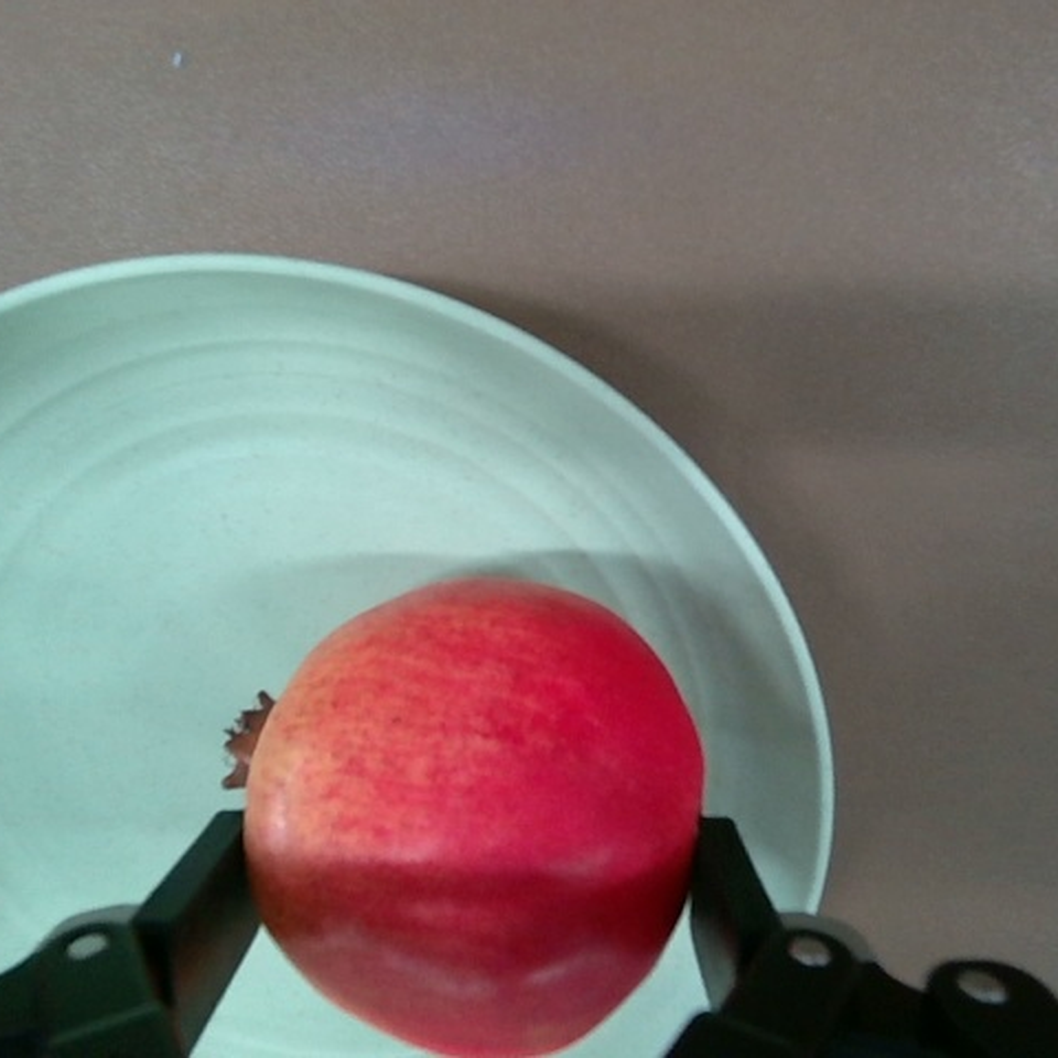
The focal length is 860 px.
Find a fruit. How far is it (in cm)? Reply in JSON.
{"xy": [472, 816], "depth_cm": 12.0}
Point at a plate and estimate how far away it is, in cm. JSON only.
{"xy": [128, 479], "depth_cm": 17.3}
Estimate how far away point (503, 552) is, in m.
0.173
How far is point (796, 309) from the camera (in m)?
0.164
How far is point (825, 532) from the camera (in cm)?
17.5
